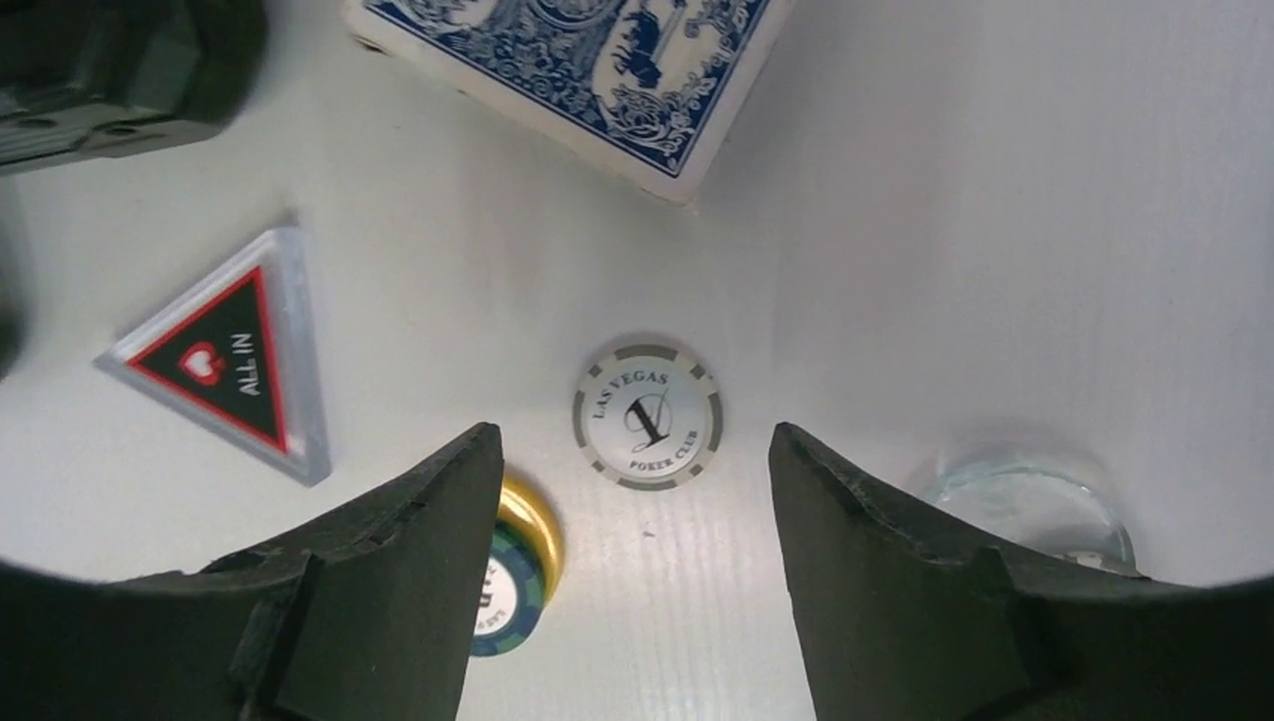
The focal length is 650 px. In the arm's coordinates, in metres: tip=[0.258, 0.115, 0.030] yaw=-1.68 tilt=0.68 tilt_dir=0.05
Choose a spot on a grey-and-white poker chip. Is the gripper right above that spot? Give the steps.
Grey-and-white poker chip: pixel (648, 398)
Where the gripper would land: (648, 402)
Error right in the image ≈ 0.000 m
Error up in the image ≈ 0.001 m
Image right, in the arm's axes = (cos(yaw), sin(yaw)) = (cos(-1.68), sin(-1.68)) = (-0.109, -0.994)
Image up, in the arm's axes = (-sin(yaw), cos(yaw)) = (0.994, -0.109)
Move = error right · image right + error up · image up = 0.000 · (-0.109, -0.994) + 0.001 · (0.994, -0.109) = (0.001, 0.000) m
New position = tip + move = (0.258, 0.115) + (0.001, 0.000) = (0.259, 0.115) m
Distance to move = √(0.001² + 0.000²) = 0.001 m
Lined up (within 0.02 m)? 0.001 < 0.02, so yes
